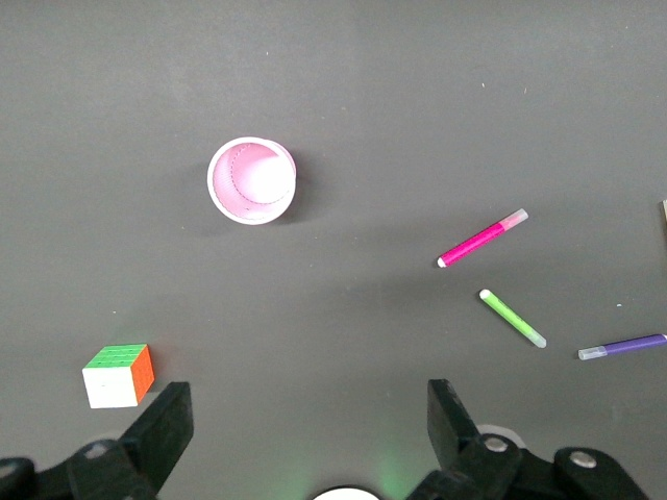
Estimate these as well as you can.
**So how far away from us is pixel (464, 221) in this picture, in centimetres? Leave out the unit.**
54.4

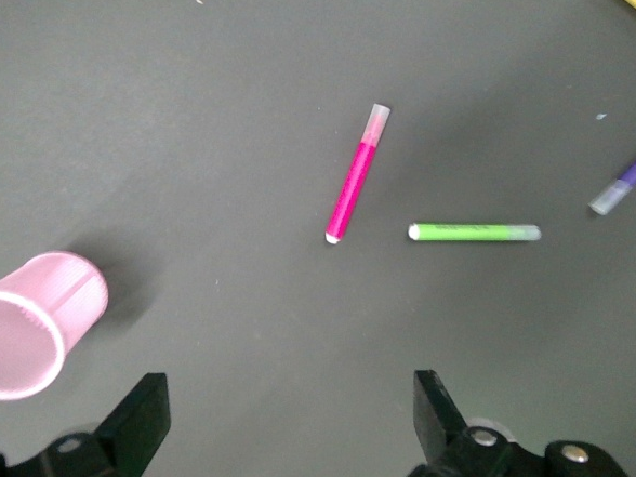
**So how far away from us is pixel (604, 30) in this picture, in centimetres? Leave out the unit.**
38.2

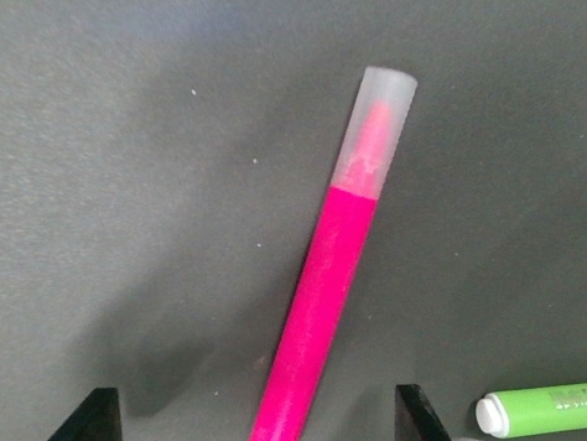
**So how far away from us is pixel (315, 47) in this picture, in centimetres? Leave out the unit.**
14.4

